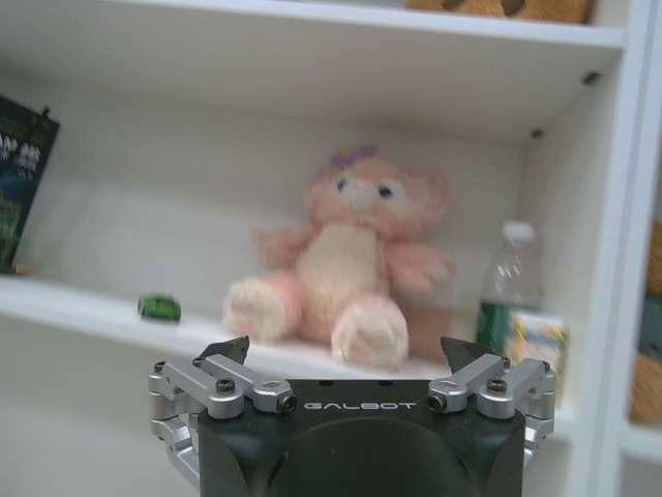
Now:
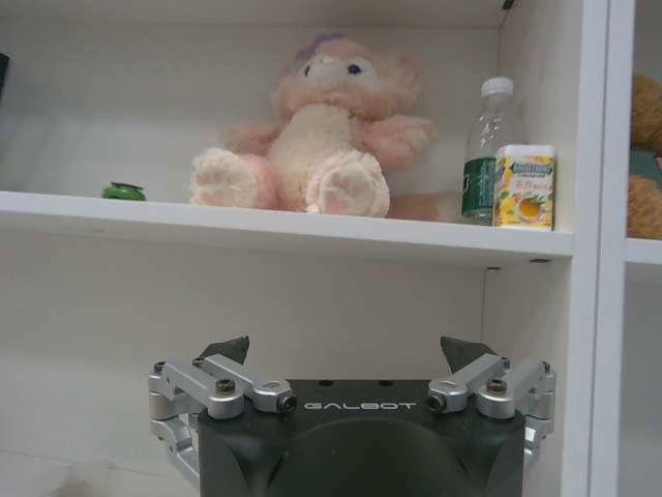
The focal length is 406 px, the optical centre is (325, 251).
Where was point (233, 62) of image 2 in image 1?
[269, 151]
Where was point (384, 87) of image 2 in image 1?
[412, 212]
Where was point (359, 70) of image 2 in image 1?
[390, 193]
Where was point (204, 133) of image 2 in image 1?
[235, 216]
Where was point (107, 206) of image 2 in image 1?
[148, 333]
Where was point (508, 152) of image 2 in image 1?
[522, 321]
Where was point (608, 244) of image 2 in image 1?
[608, 435]
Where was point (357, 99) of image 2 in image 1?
[385, 224]
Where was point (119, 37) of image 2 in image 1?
[163, 113]
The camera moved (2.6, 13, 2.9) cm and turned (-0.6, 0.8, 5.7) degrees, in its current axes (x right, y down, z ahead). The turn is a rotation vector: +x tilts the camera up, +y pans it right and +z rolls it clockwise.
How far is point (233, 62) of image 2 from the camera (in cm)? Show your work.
In image 1: (269, 151)
Lens distortion: small
Corrected for the turn = (269, 151) rotated by (0.6, -0.8, -5.7) degrees = (253, 153)
Disparity in y = 153 − 62 = 91 px
Pixels from centre = 153 − 251 = -98 px
Depth = (focal length × move down − pixels from centre × move ahead) / disparity = (406 × 13 − (-98) × 2.9) / 91 = (5278 − (-284.2)) / 91 = 5562.2 / 91 = 61.1 cm
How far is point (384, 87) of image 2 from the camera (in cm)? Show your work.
In image 1: (412, 212)
Lens distortion: small
Corrected for the turn = (412, 212) rotated by (0.6, -0.8, -5.7) degrees = (402, 200)
Disparity in y = 200 − 87 = 113 px
Pixels from centre = 200 − 251 = -51 px
Depth = (focal length × move down − pixels from centre × move ahead) / disparity = (406 × 13 − (-51) × 2.9) / 113 = (5278 − (-147.9)) / 113 = 5425.9 / 113 = 48.0 cm
